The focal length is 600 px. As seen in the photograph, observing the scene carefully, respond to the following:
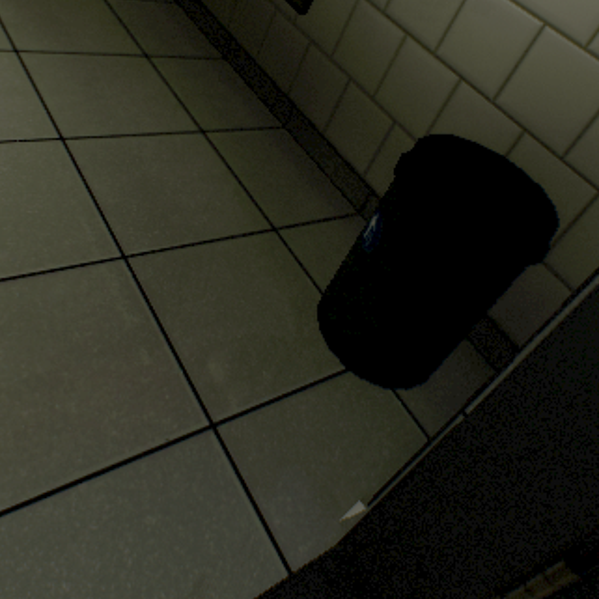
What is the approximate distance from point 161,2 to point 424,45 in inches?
59.2

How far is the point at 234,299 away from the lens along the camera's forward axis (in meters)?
1.61

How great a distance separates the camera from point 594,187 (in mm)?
1491

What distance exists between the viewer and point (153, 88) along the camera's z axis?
6.93ft

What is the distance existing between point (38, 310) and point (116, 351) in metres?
0.20

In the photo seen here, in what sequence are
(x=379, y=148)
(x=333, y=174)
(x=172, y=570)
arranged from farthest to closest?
(x=333, y=174), (x=379, y=148), (x=172, y=570)

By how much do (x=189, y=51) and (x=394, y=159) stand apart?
3.60 feet

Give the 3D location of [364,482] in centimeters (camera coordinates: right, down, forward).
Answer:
(14, 38, 142)

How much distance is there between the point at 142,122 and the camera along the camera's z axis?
1.95 m

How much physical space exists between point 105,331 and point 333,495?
61 centimetres

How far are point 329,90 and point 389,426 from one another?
1.19 m

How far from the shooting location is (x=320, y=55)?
2071mm

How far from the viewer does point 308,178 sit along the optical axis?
6.95 ft

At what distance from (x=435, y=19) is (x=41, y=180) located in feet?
4.07

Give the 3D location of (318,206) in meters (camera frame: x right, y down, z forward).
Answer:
(0.06, -0.33, 2.03)

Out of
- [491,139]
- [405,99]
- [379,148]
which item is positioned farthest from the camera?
[379,148]

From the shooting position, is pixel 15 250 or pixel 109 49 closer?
pixel 15 250

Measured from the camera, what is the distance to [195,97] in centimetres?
218

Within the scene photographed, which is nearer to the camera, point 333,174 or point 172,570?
point 172,570

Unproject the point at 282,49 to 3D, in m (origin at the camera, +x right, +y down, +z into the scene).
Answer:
(-0.07, -0.99, 2.21)

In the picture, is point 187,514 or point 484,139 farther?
point 484,139

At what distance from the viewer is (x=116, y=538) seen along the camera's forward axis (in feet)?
3.76

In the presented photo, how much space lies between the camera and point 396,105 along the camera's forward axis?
1.87 metres
